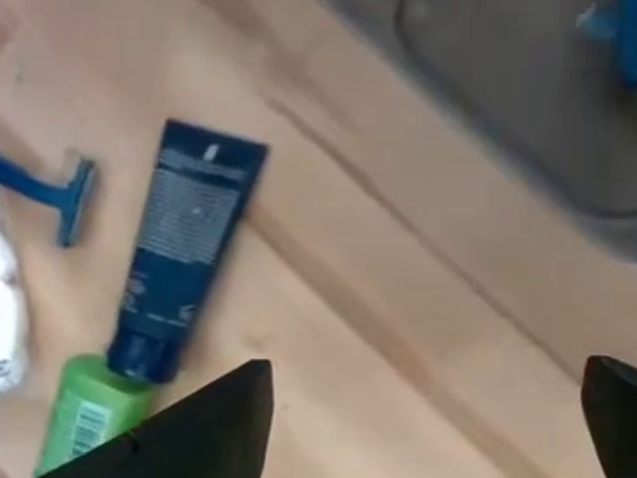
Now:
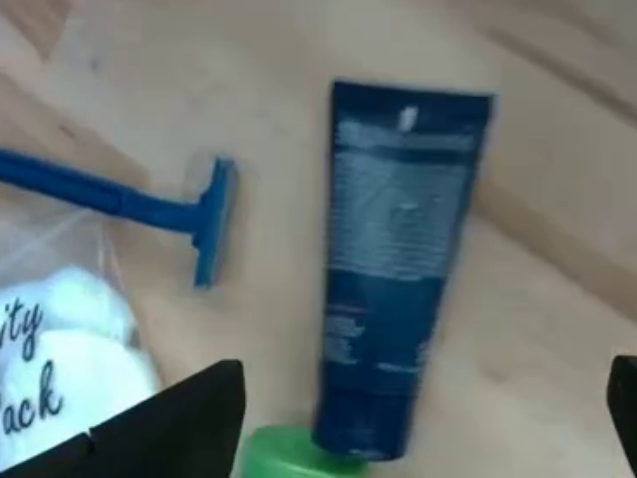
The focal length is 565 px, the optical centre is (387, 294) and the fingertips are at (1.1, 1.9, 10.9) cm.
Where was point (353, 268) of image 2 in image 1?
[150, 248]
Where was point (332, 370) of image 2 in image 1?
[124, 315]
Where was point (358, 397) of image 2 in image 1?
[135, 336]
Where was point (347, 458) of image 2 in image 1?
[129, 380]
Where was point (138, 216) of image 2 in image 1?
[22, 190]
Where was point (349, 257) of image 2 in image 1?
[149, 240]
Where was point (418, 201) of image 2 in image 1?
[201, 209]
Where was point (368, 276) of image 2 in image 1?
[157, 255]
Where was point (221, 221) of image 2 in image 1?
[80, 204]
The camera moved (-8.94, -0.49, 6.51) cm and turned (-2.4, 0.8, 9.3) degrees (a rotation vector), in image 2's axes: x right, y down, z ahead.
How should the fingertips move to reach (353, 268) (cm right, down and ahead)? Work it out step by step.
Match in image 1: (150, 248)
Lens distortion: small
With the camera's turn undone = (150, 248) rotated by (2.4, -0.8, -9.3) degrees = (134, 264)
Parallax in x = 134 - 353 = -219 px
Pixels from centre = 134 - 387 = -253 px
Depth = (focal length × move right - pixels from centre × move ahead) / parallax = (565 × (-8.94) - (-253) × 6.51) / (-219) = (-5051.1 - (-1647.03)) / (-219) = -3404.07 / (-219) = 15.5 cm
Right of the camera = (x - centre x) × depth / focal length = (353 - 387) × 15.5 / 565 = -0.9 cm
Down from the camera = (y - centre y) × depth / focal length = (268 - 294) × 15.5 / 565 = -0.7 cm
From the fingertips = (right, down, depth) - fingertips = (-0.9, -0.7, 15.5) - (1.1, 1.9, 10.9) = (-2.0, -2.6, 4.6) cm
If I closed now, would that point be between the fingertips? no
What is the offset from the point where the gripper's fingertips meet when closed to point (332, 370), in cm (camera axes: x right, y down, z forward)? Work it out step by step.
Match in image 1: (124, 315)
Lens distortion: small
With the camera's turn undone = (124, 315) rotated by (2.4, -0.8, -9.3) degrees = (120, 335)
Parallax in x = 120 - 332 = -212 px
Pixels from centre = 120 - 387 = -267 px
Depth = (focal length × move right - pixels from centre × move ahead) / parallax = (565 × (-8.94) - (-267) × 6.51) / (-212) = (-5051.1 - (-1738.17)) / (-212) = -3312.93 / (-212) = 15.6 cm
Right of the camera = (x - centre x) × depth / focal length = (332 - 387) × 15.6 / 565 = -1.5 cm
Down from the camera = (y - centre y) × depth / focal length = (370 - 294) × 15.6 / 565 = 2.1 cm
From the fingertips = (right, down, depth) - fingertips = (-1.5, 2.1, 15.6) - (1.1, 1.9, 10.9) = (-2.6, 0.2, 4.7) cm
If I closed now, would that point be between the fingertips? no
